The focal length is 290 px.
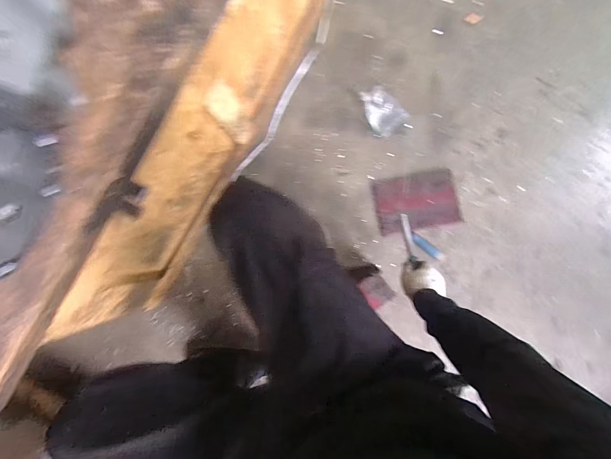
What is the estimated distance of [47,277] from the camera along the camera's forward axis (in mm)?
363

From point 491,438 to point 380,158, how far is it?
0.685 metres

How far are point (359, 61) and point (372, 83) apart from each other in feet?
0.256

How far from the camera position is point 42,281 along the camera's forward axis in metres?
0.364

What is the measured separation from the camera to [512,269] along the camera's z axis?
776mm

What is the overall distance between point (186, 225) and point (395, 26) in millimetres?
833

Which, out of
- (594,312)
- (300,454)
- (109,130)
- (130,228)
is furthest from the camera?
(594,312)

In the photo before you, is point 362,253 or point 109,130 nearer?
point 109,130

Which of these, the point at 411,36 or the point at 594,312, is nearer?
the point at 594,312

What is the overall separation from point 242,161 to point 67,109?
1.657 feet

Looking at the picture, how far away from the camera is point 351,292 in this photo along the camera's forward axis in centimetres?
48.3

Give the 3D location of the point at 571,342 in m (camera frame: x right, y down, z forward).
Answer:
(0.683, 0.289, 0.741)

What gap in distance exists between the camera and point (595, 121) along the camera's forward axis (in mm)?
797

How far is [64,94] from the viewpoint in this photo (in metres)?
0.347

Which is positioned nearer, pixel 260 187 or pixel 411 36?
pixel 260 187

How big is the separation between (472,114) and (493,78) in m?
0.112

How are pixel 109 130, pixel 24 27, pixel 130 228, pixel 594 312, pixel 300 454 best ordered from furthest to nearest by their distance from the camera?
pixel 594 312, pixel 130 228, pixel 109 130, pixel 300 454, pixel 24 27

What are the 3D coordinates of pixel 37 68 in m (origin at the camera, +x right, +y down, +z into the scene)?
(-0.250, -0.150, 0.270)

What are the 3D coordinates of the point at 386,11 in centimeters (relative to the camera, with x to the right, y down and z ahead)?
(23.9, -64.4, 85.3)

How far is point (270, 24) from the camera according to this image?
0.665 m

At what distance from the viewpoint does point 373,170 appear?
0.830 meters

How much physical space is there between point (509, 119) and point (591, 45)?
11.53 inches

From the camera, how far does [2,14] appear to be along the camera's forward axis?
23.3 cm
